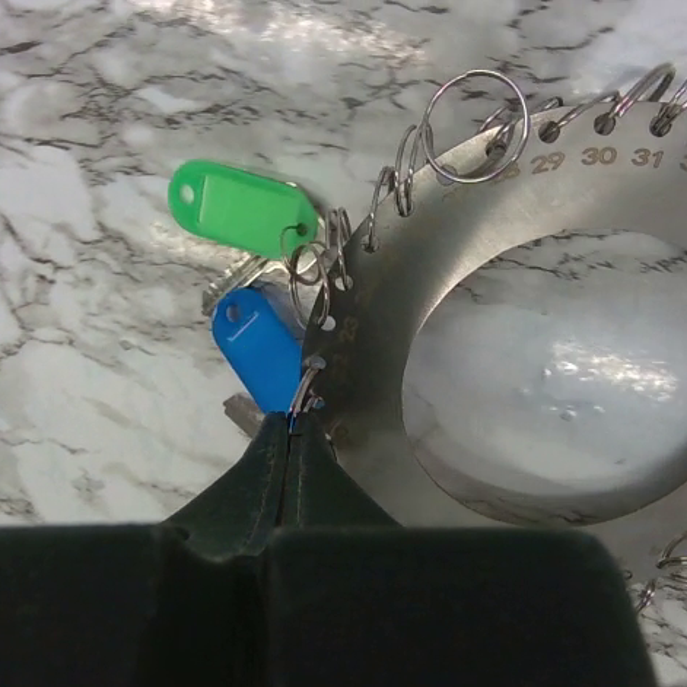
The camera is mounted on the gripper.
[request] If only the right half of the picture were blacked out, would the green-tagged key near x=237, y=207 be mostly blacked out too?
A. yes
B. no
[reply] B.
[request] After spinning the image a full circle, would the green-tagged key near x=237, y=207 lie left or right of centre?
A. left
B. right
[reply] A.
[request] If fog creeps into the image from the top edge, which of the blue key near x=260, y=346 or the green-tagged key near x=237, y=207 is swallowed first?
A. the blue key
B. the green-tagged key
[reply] B.
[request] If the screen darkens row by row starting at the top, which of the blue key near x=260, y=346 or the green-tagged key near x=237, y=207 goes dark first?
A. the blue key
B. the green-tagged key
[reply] B.
